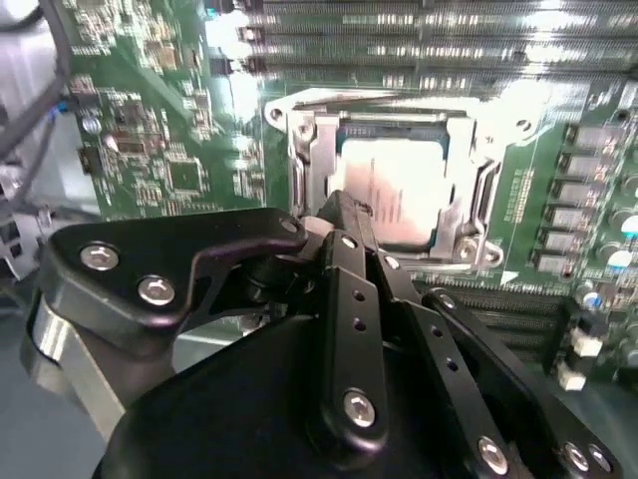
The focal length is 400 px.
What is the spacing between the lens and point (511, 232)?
16.6 cm

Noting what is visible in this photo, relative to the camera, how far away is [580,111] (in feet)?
0.463

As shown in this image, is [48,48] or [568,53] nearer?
[568,53]

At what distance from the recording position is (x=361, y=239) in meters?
0.131

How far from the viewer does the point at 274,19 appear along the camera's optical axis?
0.474 feet

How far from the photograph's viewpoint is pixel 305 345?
81 millimetres

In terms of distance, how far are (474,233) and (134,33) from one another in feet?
0.533

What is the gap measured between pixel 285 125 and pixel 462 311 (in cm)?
9.9

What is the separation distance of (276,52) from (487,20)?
0.076 m

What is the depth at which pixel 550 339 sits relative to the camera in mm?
180

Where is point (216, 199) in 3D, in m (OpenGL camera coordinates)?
(-0.048, 0.018, -0.186)

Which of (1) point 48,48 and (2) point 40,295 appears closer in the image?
(2) point 40,295

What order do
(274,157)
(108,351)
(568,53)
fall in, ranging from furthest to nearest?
(274,157) → (568,53) → (108,351)

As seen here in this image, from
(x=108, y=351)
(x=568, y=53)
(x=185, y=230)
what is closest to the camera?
(x=108, y=351)

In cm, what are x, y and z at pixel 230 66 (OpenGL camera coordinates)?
(-3.5, 6.8, -15.7)

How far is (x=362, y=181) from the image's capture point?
0.527 ft

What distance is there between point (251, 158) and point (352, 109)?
50 mm

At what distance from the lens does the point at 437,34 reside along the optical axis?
0.451 ft

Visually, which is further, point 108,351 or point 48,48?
point 48,48

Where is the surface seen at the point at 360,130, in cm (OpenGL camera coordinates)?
(1.7, 4.2, -15.3)

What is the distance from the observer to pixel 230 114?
0.547 feet

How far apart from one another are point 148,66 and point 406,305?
14.4 cm

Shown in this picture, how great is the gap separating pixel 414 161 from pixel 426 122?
0.015m
